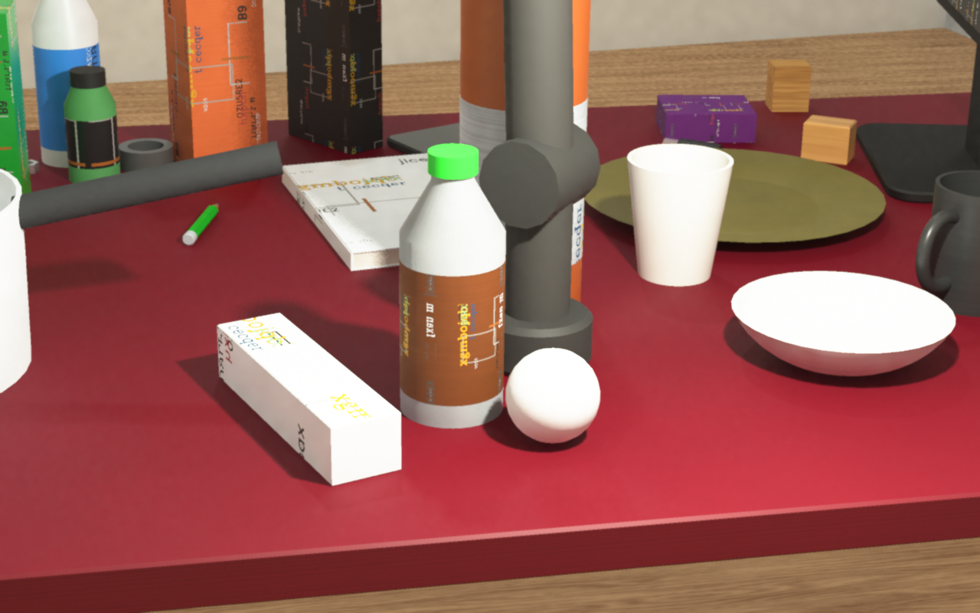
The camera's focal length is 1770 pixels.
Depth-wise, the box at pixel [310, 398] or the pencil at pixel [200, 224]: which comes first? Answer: box
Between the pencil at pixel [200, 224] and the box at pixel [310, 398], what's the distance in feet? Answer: 1.3
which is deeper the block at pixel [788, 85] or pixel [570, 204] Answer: block at pixel [788, 85]
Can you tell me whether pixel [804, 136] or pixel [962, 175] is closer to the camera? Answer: pixel [962, 175]
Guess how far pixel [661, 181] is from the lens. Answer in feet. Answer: 4.2
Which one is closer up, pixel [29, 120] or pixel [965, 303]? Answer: pixel [965, 303]
